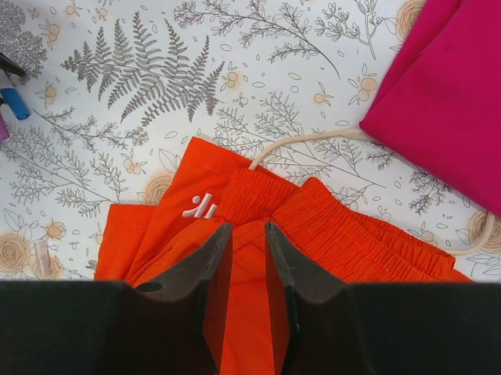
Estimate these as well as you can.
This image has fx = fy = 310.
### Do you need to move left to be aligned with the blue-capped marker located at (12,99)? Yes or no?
yes

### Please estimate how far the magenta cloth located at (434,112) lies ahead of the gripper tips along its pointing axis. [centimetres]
roughly 11.4 cm

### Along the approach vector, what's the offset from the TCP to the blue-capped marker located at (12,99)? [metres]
roughly 0.174 m

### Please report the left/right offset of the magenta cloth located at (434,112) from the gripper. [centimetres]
14.0 cm to the right

